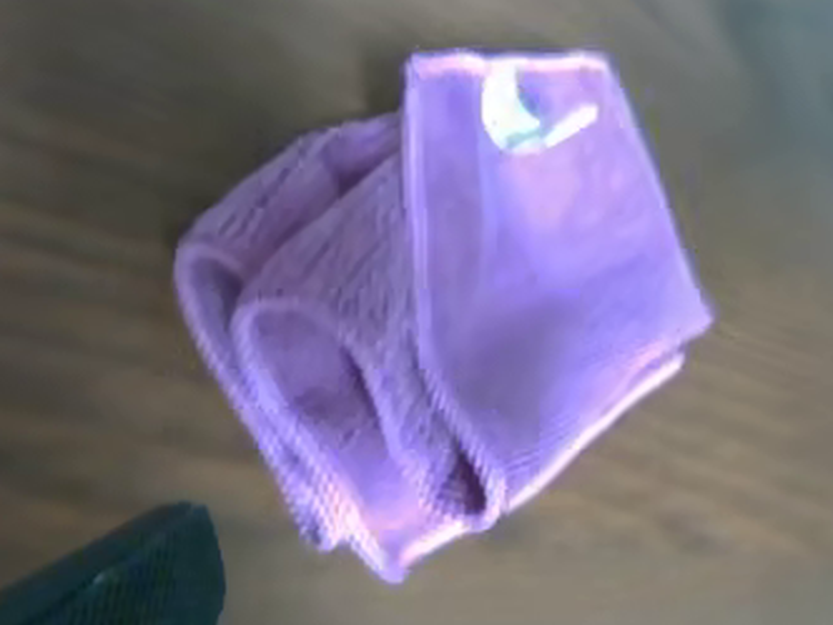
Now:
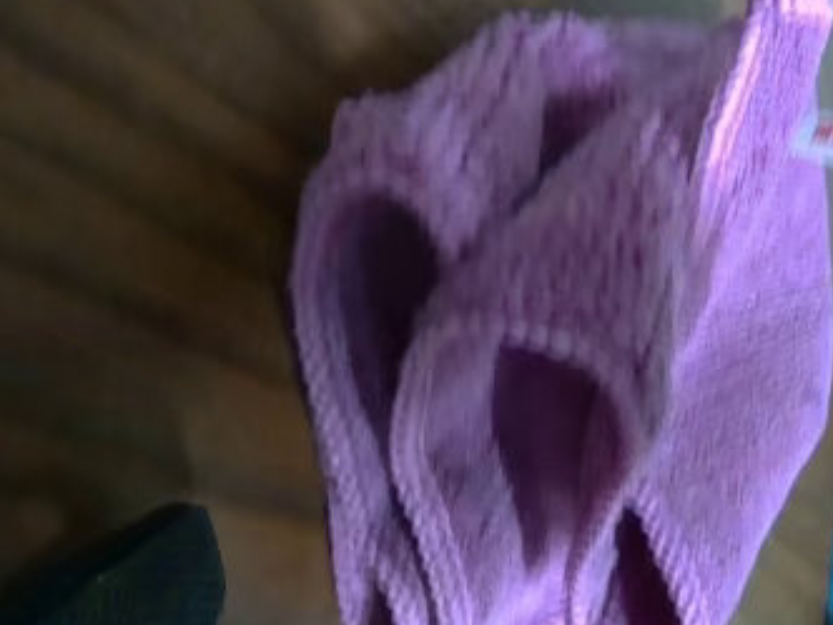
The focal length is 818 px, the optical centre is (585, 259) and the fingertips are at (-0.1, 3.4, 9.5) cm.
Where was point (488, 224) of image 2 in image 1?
[264, 253]
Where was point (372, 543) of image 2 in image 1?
[286, 468]
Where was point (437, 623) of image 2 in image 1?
[335, 509]
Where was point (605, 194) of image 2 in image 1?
[335, 223]
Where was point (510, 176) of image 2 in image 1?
[291, 222]
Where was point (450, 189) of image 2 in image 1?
[232, 242]
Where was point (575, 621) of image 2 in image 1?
[418, 484]
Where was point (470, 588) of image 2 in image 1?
[347, 479]
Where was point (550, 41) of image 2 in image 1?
[329, 142]
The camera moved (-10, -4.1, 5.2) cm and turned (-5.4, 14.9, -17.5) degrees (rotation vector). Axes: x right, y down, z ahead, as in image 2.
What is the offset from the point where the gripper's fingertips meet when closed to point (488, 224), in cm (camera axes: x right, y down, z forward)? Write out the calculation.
Match in image 1: (264, 253)
Lens distortion: small
With the camera's turn undone = (264, 253) rotated by (5.4, -14.9, 17.5) degrees = (15, 21)
Shift in x = 15 - 488 = -473 px
Pixels from centre = 15 - 585 = -570 px
Depth = (focal length × move right - pixels from centre × move ahead) / shift = (818 × (-10) - (-570) × 5.2) / (-473) = (-8180 - (-2964)) / (-473) = -5216 / (-473) = 11.0 cm
Right of the camera = (x - centre x) × depth / focal length = (488 - 585) × 11.0 / 818 = -1.3 cm
Down from the camera = (y - centre y) × depth / focal length = (224 - 259) × 11.0 / 818 = -0.5 cm
From the fingertips = (right, down, depth) - fingertips = (-1.3, -0.5, 11.0) - (-0.1, 3.4, 9.5) = (-1.2, -3.9, 1.5) cm
Between the fingers? no
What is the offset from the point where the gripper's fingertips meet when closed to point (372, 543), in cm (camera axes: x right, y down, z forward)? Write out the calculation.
Match in image 1: (286, 468)
Lens distortion: small
With the camera's turn undone = (286, 468) rotated by (5.4, -14.9, 17.5) degrees = (-24, 266)
Shift in x = -24 - 372 = -396 px
Pixels from centre = -24 - 585 = -609 px
Depth = (focal length × move right - pixels from centre × move ahead) / shift = (818 × (-10) - (-609) × 5.2) / (-396) = (-8180 - (-3166.8)) / (-396) = -5013.2 / (-396) = 12.7 cm
Right of the camera = (x - centre x) × depth / focal length = (372 - 585) × 12.7 / 818 = -3.3 cm
Down from the camera = (y - centre y) × depth / focal length = (543 - 259) × 12.7 / 818 = 4.4 cm
From the fingertips = (right, down, depth) - fingertips = (-3.3, 4.4, 12.7) - (-0.1, 3.4, 9.5) = (-3.2, 1.0, 3.2) cm
Between the fingers? no
